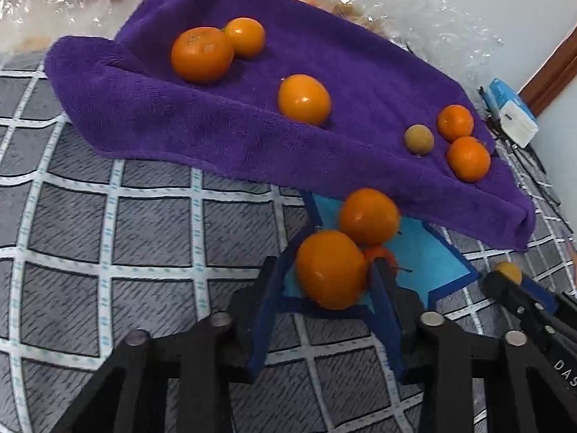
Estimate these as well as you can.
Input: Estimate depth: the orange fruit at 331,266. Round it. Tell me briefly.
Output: It's roughly 5in from the lens.
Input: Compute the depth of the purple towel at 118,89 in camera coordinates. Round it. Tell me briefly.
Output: 4in from the camera.
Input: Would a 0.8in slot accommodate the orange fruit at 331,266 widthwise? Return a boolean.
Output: False
